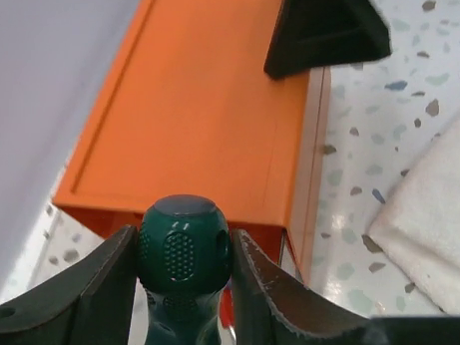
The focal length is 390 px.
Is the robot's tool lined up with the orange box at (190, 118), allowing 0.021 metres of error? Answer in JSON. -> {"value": false}
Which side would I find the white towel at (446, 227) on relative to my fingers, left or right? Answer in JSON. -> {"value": "right"}
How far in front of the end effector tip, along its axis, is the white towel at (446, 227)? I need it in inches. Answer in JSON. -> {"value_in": 3.2}
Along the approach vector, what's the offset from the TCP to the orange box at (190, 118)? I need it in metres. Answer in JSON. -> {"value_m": 0.128}
